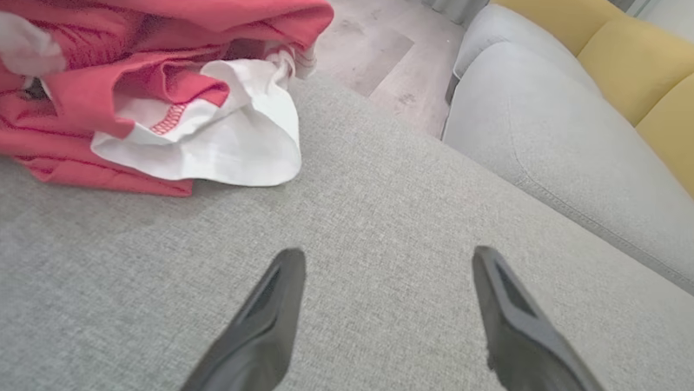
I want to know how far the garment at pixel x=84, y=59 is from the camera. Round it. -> 0.19 meters.
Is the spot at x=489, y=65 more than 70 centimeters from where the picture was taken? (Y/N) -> Y.
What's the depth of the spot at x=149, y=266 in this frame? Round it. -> 0.17 meters.
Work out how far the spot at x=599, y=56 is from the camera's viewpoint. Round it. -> 2.14 meters.
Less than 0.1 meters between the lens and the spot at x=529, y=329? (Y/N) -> Y.
